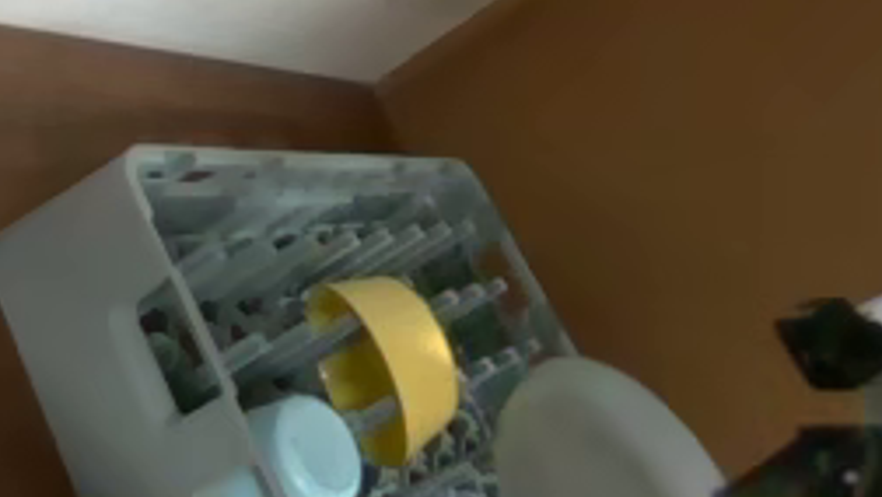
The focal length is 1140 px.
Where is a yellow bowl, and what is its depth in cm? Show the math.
Pixel: (393, 365)
Opposite edges: (359, 281), (416, 454)
Apparent size = √((416 − 359)² + (454 − 281)²) = 182 px
Actual size ≈ 10.5 cm
Depth = focal length × actual size ÷ apparent size = 1140 × 10.5 ÷ 182 = 65.8 cm
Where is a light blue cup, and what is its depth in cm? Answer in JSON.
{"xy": [309, 442], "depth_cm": 54.5}
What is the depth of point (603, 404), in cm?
60.4
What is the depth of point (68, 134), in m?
0.724
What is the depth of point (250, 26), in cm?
91.8
